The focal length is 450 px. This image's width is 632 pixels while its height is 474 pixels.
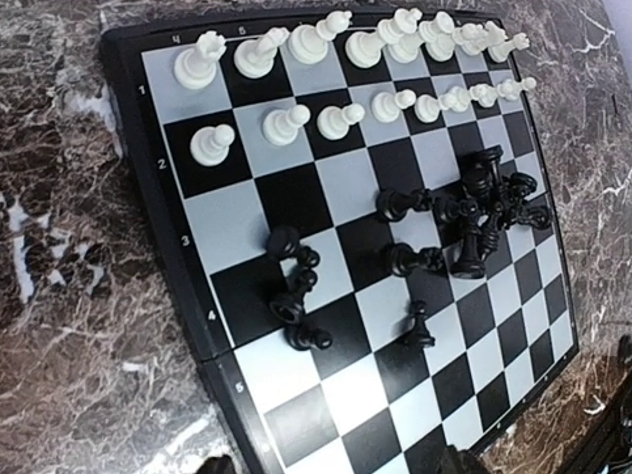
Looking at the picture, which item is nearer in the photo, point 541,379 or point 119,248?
point 119,248

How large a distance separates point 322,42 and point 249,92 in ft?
0.14

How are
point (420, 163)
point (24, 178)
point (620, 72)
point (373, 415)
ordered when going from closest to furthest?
point (24, 178) → point (373, 415) → point (420, 163) → point (620, 72)

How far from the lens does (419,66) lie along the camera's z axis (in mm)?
243

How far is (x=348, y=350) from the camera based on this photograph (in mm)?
208

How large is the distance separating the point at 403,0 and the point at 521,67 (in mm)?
133

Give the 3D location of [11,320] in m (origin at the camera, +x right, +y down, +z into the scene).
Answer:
(-0.121, 0.033, 0.149)

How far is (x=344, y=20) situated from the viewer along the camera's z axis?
176 millimetres

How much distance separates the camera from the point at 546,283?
299 mm

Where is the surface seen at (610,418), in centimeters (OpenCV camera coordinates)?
(32.8, 20.3, 39.9)

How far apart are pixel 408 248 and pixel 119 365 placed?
147 millimetres

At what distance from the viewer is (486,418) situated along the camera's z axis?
10.14 inches

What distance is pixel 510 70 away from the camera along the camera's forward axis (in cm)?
29.6

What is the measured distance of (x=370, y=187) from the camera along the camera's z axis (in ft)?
0.72

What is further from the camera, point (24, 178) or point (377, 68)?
point (377, 68)

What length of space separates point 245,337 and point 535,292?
215 mm

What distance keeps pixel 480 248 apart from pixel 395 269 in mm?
63

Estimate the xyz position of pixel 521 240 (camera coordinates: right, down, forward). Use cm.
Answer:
(14.0, 0.2, 28.4)

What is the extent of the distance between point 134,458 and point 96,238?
0.315ft

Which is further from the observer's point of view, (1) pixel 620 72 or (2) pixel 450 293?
(1) pixel 620 72

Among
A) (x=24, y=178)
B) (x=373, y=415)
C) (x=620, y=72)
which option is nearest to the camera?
(x=24, y=178)

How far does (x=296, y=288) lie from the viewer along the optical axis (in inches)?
7.38

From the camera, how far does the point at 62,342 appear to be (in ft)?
0.52
